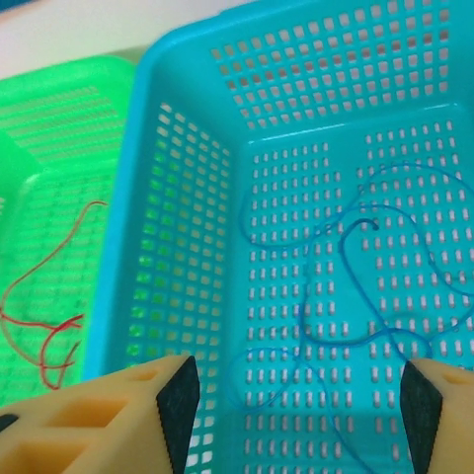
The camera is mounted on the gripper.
**Question:** How far is the green basket at (51,120) from me, looking through this camera? Answer in m. Leave out the unit.
**Answer:** 0.357

**Question:** Estimate the left/right move needed to align the gripper with the teal basket at (271,106). Answer in m. Leave out the unit. Count right as positive.
**Answer:** -0.023

**Question:** gripper to the green basket at (51,120): go left or go right?
**Answer:** left

**Question:** distance from camera to the teal basket at (271,106)? Answer in m. Leave out the unit.
**Answer:** 0.314

**Question:** In the gripper's frame of reference, is the green basket at (51,120) up or down from the jaws' axis, and how much? Answer in m. Leave out the unit. Count down as positive.
**Answer:** -0.008

